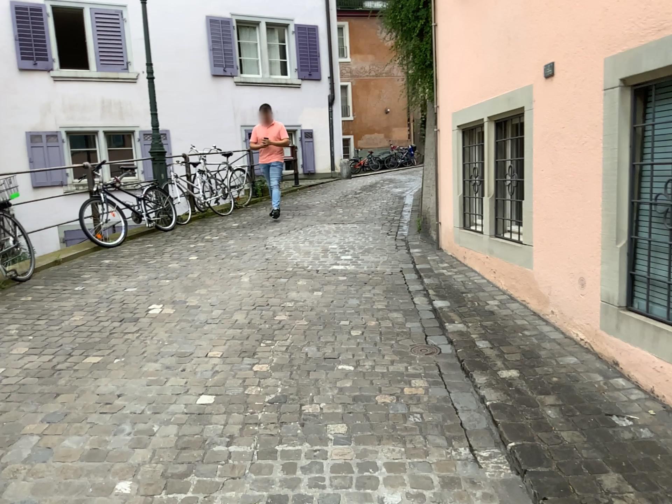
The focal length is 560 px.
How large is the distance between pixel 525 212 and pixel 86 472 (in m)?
3.08

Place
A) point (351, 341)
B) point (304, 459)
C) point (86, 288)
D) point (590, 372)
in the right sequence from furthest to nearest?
point (86, 288), point (351, 341), point (590, 372), point (304, 459)

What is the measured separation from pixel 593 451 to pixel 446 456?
58cm

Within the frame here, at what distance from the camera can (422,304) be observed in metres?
4.18

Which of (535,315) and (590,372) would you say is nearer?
(590,372)

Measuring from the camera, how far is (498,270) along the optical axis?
14.3 feet

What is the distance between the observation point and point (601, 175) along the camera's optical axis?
2908 millimetres

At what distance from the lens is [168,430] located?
2.52 metres

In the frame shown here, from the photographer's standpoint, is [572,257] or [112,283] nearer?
[572,257]

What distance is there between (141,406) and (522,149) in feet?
9.86

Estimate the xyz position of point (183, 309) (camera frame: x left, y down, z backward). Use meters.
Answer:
(1.11, 0.44, -4.23)

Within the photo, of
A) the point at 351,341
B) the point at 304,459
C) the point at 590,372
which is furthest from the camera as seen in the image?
the point at 351,341

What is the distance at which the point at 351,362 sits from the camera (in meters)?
3.23

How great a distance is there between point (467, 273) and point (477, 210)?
1.85 feet

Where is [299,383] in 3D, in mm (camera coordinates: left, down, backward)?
(166, 700, -2980)

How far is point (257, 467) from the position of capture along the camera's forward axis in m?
2.25

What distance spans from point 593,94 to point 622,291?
3.44 feet

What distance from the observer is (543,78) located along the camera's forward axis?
3.47 m

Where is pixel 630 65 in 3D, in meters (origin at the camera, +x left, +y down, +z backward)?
(-1.41, -0.88, -2.62)

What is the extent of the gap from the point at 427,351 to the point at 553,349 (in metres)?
0.71

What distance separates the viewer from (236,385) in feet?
9.69

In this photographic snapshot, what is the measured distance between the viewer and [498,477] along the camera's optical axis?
216 cm
